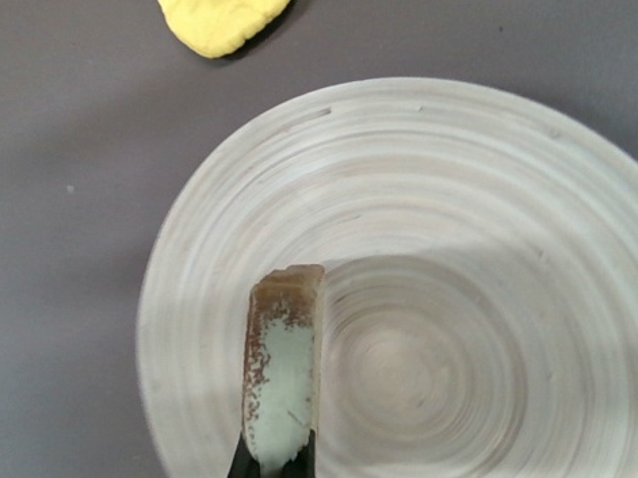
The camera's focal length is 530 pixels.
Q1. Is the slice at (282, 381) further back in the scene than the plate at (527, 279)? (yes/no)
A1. No.

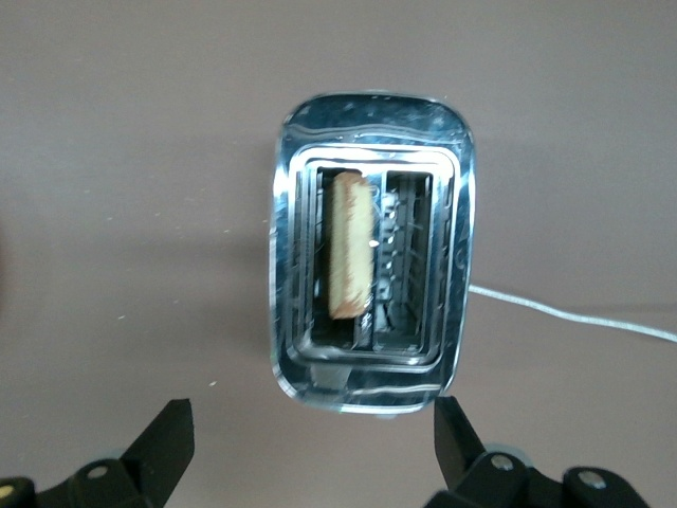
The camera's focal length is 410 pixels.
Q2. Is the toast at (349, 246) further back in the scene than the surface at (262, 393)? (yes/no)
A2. No.

